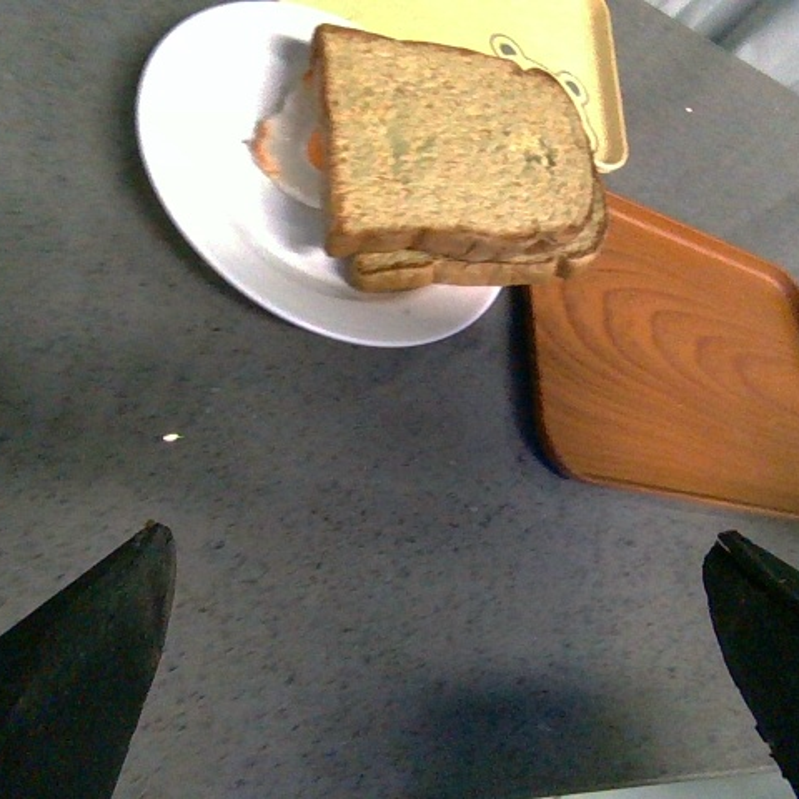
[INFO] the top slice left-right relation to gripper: Right
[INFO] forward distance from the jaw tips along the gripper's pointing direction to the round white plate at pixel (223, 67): 0.29 meters
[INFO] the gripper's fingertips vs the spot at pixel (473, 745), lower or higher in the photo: Higher
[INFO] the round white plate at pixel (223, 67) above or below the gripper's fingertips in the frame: Above
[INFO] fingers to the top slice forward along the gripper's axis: 0.26 meters
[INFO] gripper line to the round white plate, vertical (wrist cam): Up by 0.05 meters
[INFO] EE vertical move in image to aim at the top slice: Up
